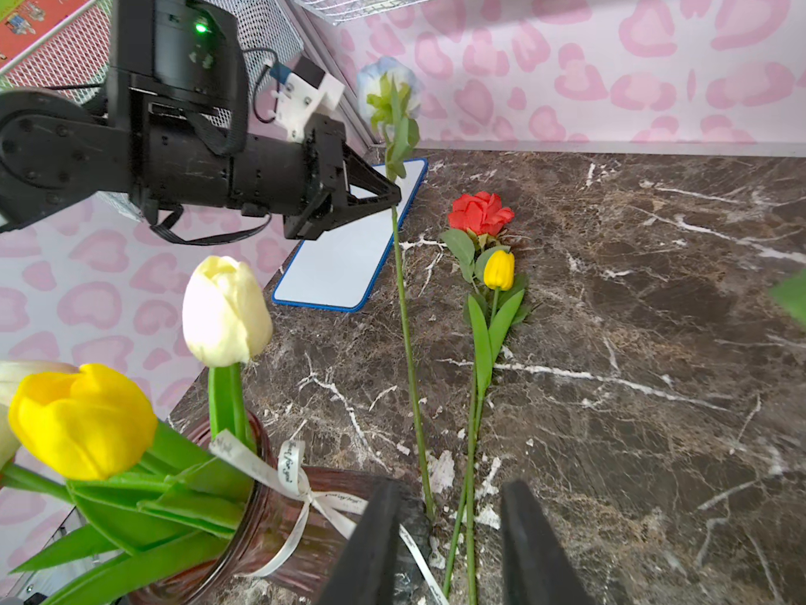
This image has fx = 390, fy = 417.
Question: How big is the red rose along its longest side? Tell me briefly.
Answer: About 0.082 meters.

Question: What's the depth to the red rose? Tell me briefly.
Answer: Somewhere near 0.498 meters.

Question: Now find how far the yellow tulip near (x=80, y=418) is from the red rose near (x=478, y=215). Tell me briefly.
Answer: approx 0.422 meters

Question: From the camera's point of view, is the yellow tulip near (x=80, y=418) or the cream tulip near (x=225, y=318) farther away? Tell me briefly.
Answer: The more distant is the cream tulip.

